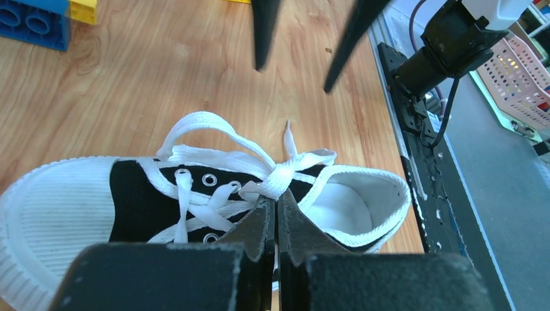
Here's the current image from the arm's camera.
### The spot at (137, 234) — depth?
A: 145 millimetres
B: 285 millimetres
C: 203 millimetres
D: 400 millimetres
A: 145 millimetres

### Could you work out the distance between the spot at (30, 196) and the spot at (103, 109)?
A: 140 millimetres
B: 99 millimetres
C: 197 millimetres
B: 99 millimetres

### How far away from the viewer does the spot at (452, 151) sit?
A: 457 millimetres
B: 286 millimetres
A: 457 millimetres

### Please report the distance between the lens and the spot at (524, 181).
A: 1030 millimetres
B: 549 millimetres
B: 549 millimetres

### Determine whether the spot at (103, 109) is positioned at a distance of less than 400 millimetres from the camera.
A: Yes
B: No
A: Yes

